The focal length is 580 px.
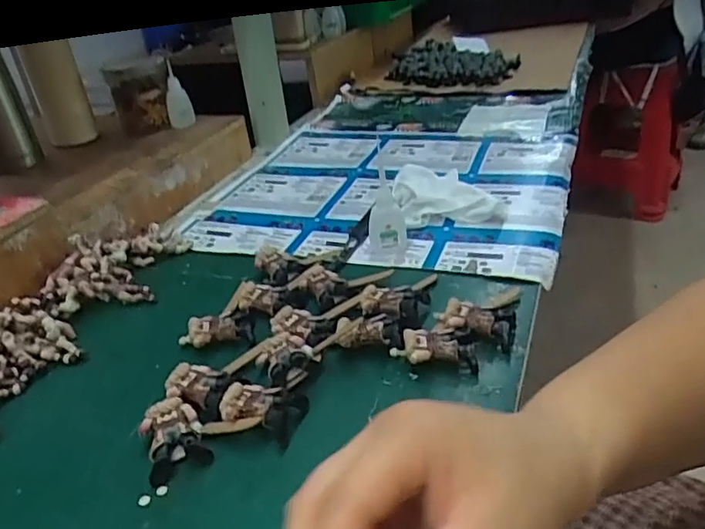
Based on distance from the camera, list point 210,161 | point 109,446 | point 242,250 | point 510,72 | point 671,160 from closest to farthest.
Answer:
point 109,446 → point 242,250 → point 210,161 → point 510,72 → point 671,160

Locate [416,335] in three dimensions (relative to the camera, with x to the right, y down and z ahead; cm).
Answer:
(4.7, 5.2, 42.5)

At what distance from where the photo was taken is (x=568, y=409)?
0.251 m

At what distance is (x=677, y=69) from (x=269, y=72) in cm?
148.8

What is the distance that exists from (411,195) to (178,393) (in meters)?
0.331

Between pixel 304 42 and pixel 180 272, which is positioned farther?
pixel 304 42

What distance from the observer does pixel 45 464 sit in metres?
0.382

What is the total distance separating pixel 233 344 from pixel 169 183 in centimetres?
31.0

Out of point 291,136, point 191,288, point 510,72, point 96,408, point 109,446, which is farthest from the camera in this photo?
point 510,72

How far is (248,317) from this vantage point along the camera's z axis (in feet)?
1.599

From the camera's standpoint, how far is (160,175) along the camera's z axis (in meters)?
0.678

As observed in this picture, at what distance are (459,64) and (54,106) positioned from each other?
2.165 ft

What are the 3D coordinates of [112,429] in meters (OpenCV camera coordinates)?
(-0.168, 0.115, 0.406)

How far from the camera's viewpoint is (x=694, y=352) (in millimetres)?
306

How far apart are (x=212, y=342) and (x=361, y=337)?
0.398 ft

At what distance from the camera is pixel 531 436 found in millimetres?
223

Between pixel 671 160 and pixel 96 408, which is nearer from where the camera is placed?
pixel 96 408

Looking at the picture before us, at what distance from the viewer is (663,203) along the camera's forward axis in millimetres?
2000

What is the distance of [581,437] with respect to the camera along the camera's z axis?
0.772 feet

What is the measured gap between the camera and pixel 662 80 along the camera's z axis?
5.828ft

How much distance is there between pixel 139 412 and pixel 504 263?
1.069 feet

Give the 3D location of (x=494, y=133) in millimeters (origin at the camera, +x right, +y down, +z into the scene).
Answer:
(197, -183, 806)

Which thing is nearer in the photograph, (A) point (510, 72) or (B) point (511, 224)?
(B) point (511, 224)
